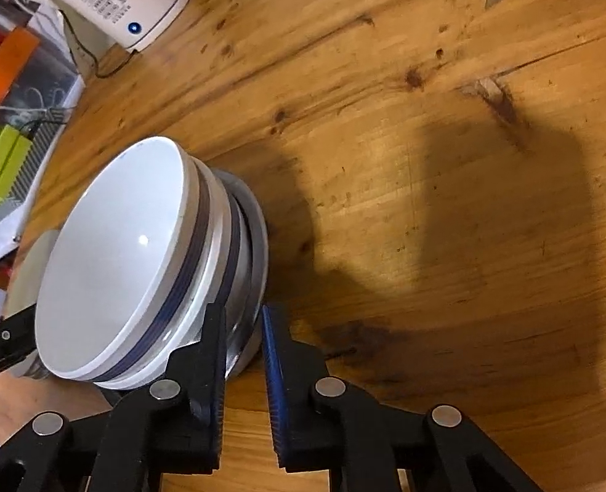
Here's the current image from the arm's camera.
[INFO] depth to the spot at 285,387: 83 mm
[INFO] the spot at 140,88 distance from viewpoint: 408 mm
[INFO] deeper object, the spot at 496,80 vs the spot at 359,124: The spot at 359,124
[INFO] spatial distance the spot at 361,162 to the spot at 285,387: 127 mm
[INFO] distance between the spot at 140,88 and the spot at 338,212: 362 mm
